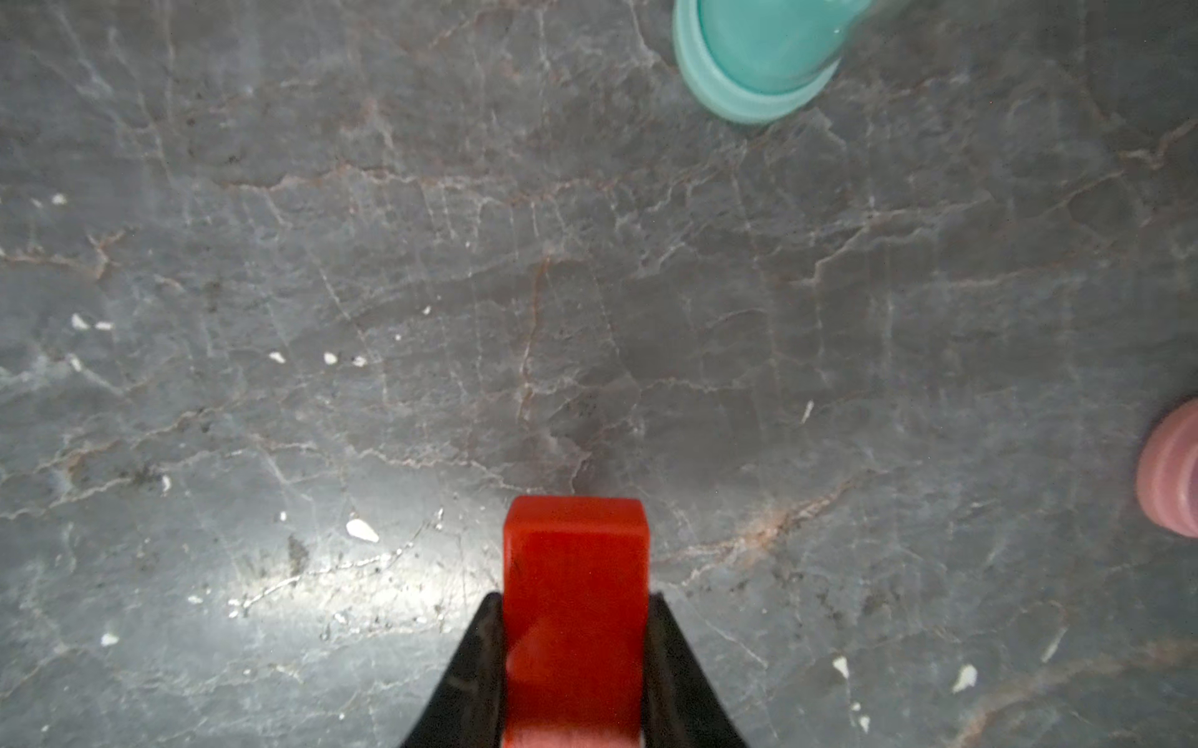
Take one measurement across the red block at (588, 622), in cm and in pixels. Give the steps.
True size ≈ 2.7 cm
Edges: (504, 621), (646, 624)
Apparent size = √((646 − 504)² + (624 − 621)²) = 142 px
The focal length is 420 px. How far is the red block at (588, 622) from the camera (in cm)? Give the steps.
Distance = focal length × true size / apparent size = 420 × 2.7 / 142 = 8.0 cm
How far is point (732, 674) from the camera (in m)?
0.137
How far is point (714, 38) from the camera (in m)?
0.096
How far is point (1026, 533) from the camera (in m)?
0.139
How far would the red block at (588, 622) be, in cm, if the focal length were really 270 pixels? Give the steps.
Distance = focal length × true size / apparent size = 270 × 2.7 / 142 = 5.1 cm
